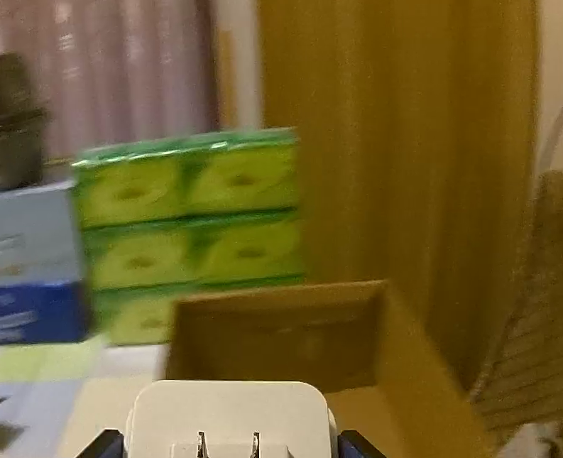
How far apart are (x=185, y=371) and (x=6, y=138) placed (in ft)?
1.172

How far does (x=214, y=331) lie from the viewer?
0.511m

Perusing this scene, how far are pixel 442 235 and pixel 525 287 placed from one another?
175 mm

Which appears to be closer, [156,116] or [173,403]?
[173,403]

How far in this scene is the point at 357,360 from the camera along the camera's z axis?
542 millimetres

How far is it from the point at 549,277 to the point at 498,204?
0.189 metres

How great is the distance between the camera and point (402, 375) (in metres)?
0.471

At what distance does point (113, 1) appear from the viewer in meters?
1.432

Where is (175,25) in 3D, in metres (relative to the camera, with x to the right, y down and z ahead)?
(-0.292, -0.602, 1.451)

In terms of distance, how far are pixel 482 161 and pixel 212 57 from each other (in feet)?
2.999

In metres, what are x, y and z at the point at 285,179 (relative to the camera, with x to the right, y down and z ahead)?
(0.005, -0.056, 0.601)

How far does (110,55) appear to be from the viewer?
1.475 meters

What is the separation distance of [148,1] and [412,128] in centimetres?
97.1

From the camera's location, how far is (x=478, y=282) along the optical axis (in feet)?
3.193

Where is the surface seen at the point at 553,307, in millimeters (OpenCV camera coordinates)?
(437, 110, 764)

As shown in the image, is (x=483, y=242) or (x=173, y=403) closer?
(x=173, y=403)

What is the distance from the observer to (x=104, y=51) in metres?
1.469

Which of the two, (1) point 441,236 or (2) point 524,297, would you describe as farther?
(1) point 441,236

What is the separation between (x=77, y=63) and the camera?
1464mm

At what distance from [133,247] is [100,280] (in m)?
0.062

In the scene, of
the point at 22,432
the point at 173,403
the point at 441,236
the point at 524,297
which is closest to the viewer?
the point at 173,403

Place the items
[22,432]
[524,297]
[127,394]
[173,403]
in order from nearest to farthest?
[173,403]
[22,432]
[127,394]
[524,297]

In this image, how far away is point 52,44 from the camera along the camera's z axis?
1.440 metres
